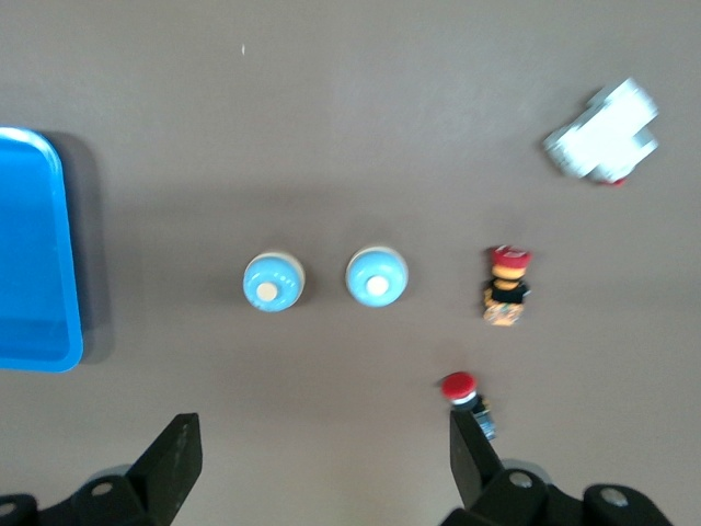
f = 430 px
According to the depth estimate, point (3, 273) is 473 millimetres from the camera.
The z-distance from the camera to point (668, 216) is 422 millimetres.
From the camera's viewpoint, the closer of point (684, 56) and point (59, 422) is point (684, 56).
